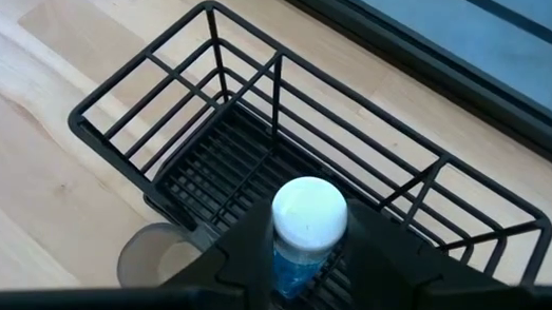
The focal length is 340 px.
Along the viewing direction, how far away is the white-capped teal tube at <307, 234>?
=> about 4.0in
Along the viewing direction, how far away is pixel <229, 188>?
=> about 8.3in
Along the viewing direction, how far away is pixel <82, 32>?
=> about 10.0in
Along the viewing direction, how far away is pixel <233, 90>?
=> about 9.5in
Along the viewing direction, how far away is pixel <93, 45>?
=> about 9.9in
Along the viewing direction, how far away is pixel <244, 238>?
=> about 3.0in
